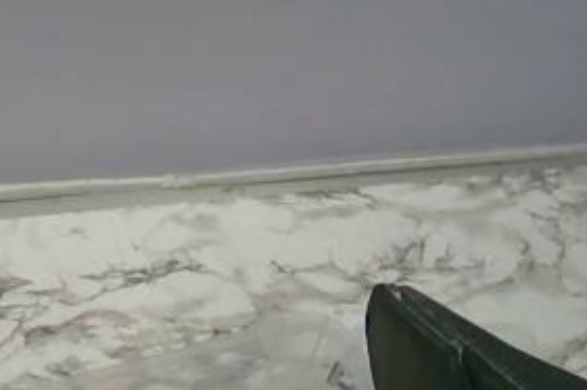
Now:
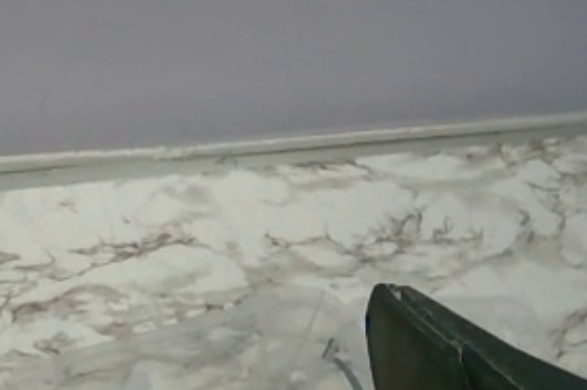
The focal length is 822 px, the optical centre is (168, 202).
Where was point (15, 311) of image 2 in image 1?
[28, 335]
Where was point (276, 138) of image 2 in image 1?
[282, 168]
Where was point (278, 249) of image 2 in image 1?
[284, 275]
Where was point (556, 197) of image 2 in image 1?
[556, 226]
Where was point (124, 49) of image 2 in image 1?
[135, 80]
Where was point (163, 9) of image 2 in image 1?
[173, 43]
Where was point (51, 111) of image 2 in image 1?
[63, 140]
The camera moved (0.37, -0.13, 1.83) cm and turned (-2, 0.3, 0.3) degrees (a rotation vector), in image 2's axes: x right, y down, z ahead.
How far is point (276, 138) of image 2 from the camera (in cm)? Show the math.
In image 1: (282, 168)
Lens distortion: small
Without the rotation = (282, 168) rotated by (2, -0.3, -0.3) degrees = (278, 139)
Shift in x = 278 - 276 = 2 px, too small to triangulate
Depth ≈ 76.8 cm
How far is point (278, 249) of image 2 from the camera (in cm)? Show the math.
In image 1: (284, 275)
Lens distortion: small
Without the rotation = (284, 275) rotated by (2, -0.3, -0.3) degrees = (280, 246)
Shift in y = 246 - 249 = -3 px, too small to triangulate
Depth ≈ 68.1 cm
